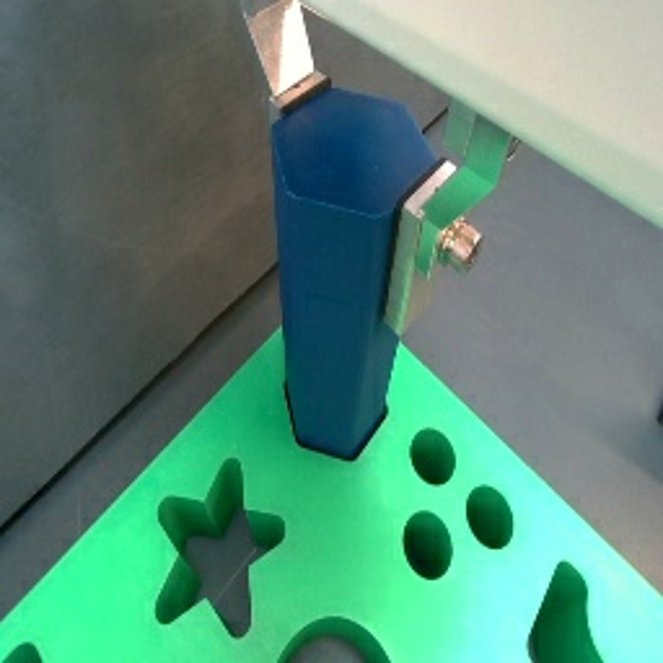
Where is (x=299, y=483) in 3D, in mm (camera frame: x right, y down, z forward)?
(-11, 51, 184)

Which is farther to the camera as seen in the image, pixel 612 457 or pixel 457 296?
pixel 457 296

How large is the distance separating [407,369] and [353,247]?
0.111 meters

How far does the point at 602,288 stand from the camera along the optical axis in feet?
1.018

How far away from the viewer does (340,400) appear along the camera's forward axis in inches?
6.14

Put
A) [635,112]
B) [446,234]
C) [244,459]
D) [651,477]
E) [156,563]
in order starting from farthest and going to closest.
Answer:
[651,477]
[244,459]
[156,563]
[446,234]
[635,112]

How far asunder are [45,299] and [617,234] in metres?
0.412

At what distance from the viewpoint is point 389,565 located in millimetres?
169

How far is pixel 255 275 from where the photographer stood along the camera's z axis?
29.6 centimetres

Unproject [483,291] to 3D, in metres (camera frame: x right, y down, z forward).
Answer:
(0.120, -0.024, 0.304)

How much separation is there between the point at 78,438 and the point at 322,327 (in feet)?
0.586

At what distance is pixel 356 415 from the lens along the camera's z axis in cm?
16.0

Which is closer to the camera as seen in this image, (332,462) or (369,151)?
(369,151)

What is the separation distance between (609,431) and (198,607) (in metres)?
0.255

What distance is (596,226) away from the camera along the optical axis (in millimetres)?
341

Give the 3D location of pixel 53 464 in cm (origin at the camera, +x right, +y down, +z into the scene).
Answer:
(-15.2, 5.5, 22.5)

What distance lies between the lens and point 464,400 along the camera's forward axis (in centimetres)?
26.3

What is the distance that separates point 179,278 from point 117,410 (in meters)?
0.072

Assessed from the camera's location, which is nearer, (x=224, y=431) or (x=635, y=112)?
(x=635, y=112)

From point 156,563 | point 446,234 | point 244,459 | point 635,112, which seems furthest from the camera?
point 244,459

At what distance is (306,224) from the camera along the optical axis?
0.112 metres

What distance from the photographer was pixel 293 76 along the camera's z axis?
0.132m

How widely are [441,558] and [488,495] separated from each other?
0.102 feet
